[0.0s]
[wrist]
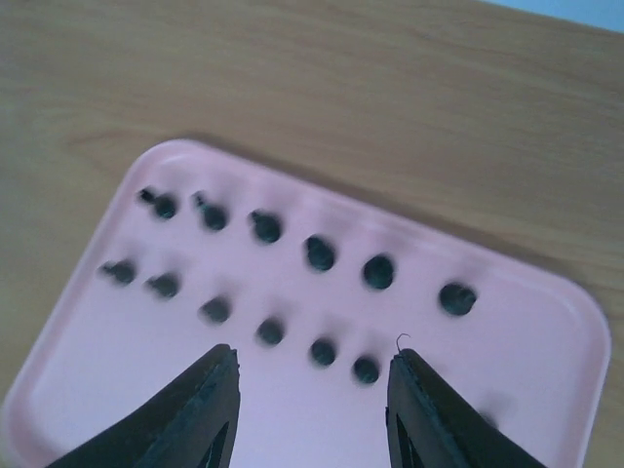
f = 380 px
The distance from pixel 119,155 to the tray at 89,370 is 5.8in.
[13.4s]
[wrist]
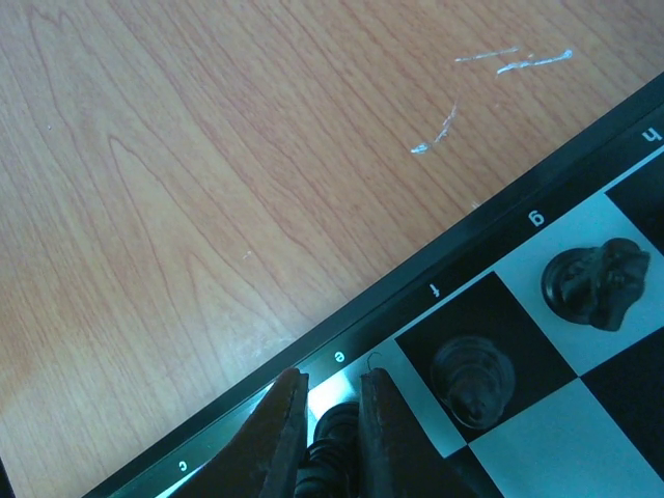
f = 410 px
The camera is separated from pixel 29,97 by 7.2in.
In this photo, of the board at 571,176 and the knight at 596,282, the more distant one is the board.
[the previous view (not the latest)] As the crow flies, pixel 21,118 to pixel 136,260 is 6.2in.
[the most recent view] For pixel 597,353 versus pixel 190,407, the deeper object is pixel 190,407.
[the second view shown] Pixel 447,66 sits 5.0in from the camera.
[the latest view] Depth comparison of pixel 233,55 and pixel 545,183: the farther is pixel 233,55.
